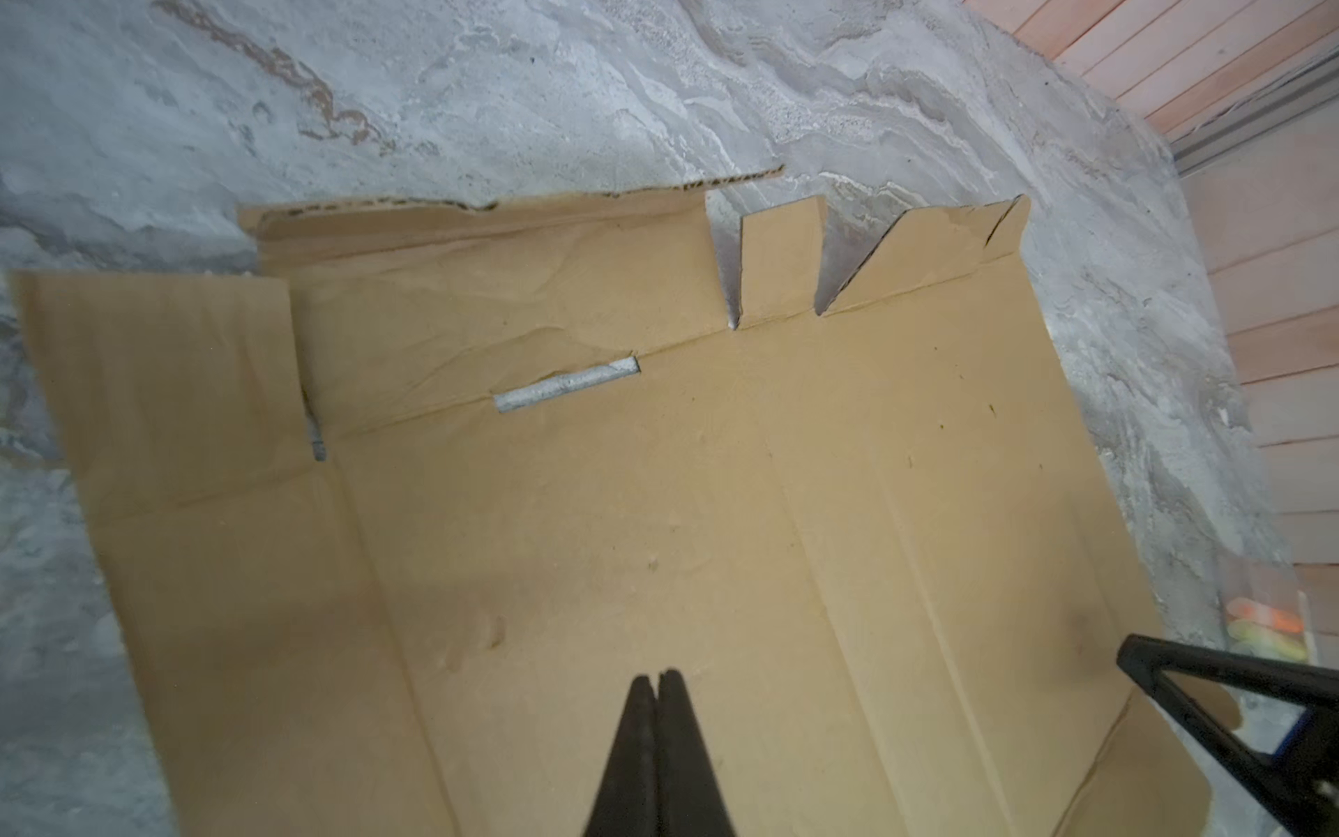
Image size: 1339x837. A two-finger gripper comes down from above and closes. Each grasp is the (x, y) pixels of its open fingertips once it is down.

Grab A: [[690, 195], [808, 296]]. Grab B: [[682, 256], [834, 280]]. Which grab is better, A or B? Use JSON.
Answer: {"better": "B", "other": "slips"}

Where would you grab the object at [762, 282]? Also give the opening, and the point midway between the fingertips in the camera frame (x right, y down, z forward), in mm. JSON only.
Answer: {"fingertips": [[693, 244], [826, 282]], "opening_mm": 76, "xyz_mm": [51, -72, 217]}

